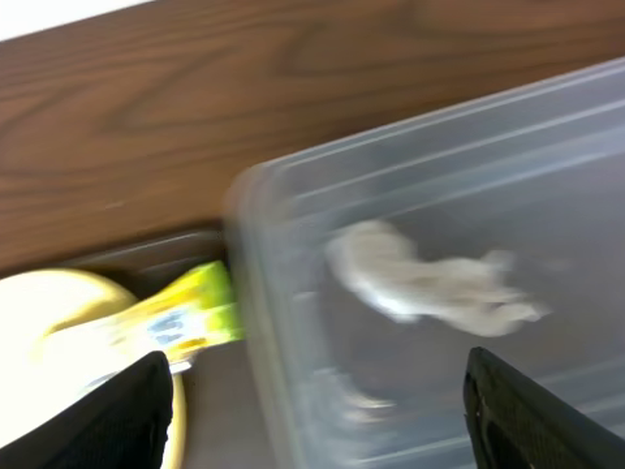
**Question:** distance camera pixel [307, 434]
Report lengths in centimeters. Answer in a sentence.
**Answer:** The depth is 24.0 centimetres.

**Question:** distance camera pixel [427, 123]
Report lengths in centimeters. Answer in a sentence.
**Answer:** The depth is 28.4 centimetres.

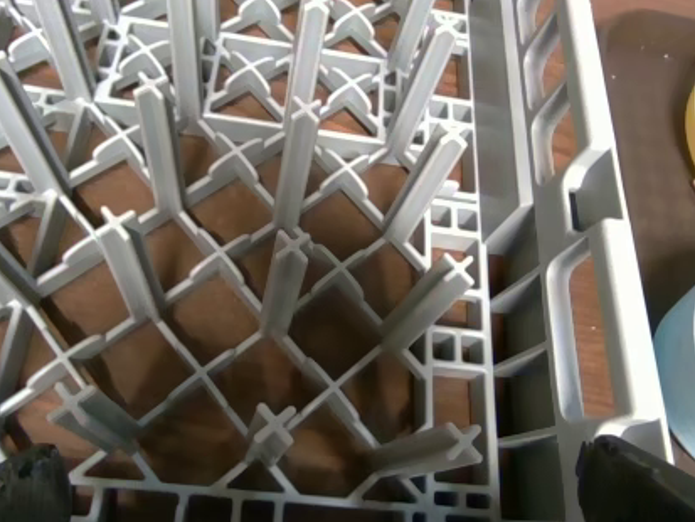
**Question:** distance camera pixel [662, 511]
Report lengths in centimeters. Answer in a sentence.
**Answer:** The depth is 7.6 centimetres.

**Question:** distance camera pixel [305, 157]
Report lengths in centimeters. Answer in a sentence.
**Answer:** The depth is 21.0 centimetres.

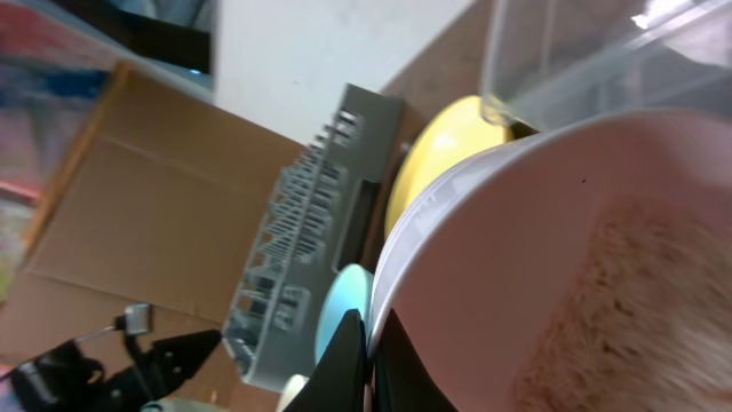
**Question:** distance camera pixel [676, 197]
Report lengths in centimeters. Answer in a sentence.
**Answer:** The depth is 11.6 centimetres.

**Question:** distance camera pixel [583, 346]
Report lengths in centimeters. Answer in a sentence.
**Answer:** The depth is 13.4 centimetres.

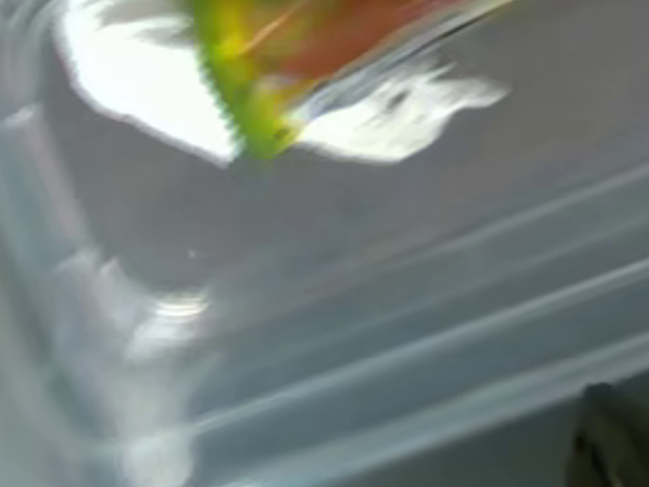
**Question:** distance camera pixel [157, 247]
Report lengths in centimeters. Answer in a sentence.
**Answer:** The depth is 23.4 centimetres.

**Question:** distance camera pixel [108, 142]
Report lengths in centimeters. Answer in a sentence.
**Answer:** The depth is 23.0 centimetres.

